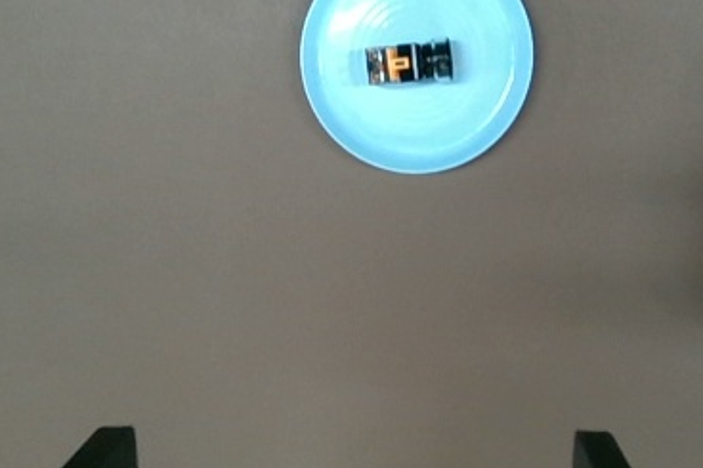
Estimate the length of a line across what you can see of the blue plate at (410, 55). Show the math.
True size ≈ 18.5 cm
Edges: (300, 55), (532, 55)
Apparent size = 532 - 300 = 232 px
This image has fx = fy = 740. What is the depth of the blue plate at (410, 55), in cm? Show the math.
Depth = focal length * true size / apparent size = 740 * 18.5 / 232 = 59.0 cm
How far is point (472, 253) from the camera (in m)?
0.629
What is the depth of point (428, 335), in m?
0.644
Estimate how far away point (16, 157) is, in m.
0.651
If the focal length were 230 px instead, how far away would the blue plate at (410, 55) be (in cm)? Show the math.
Depth = focal length * true size / apparent size = 230 * 18.5 / 232 = 18.3 cm
